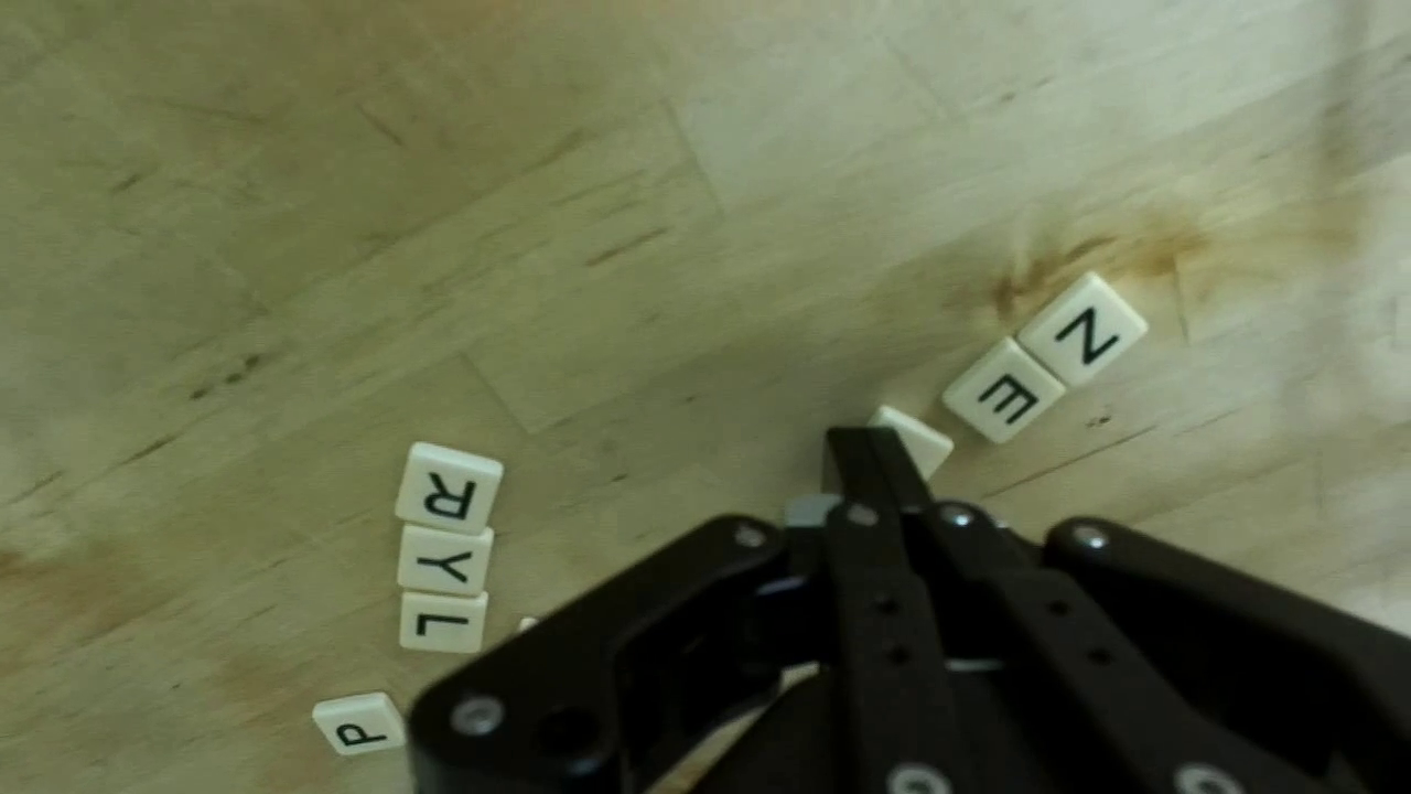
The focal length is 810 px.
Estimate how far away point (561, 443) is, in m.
0.17
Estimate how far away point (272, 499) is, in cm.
17.0
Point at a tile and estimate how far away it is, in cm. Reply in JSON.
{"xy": [1006, 389], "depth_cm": 16.7}
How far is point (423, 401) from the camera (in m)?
0.16
